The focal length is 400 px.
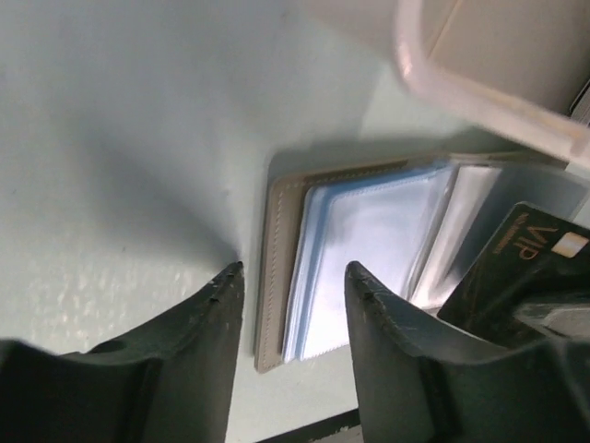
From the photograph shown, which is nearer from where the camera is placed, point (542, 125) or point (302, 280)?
point (542, 125)

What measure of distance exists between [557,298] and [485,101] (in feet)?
0.476

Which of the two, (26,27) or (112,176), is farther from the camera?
(112,176)

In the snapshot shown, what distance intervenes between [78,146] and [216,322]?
0.207ft

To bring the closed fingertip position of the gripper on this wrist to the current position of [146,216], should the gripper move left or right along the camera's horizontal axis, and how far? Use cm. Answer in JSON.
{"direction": "left", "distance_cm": 4.5}

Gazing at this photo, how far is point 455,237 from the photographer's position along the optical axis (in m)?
0.196

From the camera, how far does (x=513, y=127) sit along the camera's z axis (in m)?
0.081

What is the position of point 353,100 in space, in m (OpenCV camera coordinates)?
(0.020, -0.041, 0.133)

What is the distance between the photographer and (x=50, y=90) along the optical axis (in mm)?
93

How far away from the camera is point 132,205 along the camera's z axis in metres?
0.118

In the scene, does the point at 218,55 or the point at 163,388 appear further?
the point at 218,55

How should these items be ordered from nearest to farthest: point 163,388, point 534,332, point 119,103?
point 163,388 → point 119,103 → point 534,332

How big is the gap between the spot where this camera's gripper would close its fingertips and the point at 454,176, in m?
0.084

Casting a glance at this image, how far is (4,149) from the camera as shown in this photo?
3.76 inches

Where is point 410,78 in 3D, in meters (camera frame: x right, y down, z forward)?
(0.018, -0.023, 0.063)

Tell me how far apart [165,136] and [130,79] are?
17mm

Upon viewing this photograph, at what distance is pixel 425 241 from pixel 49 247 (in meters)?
0.152

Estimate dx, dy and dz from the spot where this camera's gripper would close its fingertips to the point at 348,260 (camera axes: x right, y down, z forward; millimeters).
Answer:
(24, -3, 16)

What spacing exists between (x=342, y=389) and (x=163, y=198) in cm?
18.5

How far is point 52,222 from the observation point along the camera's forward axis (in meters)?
0.111

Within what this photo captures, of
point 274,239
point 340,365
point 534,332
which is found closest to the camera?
point 274,239

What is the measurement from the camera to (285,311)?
0.577ft

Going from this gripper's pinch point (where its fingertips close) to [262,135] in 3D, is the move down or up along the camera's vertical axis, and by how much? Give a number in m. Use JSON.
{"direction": "up", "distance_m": 0.046}

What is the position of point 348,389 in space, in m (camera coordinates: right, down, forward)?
(0.034, 0.108, 0.254)

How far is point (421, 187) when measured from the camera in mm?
162

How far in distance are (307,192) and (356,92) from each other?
3.8 cm

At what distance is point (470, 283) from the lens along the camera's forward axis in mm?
198
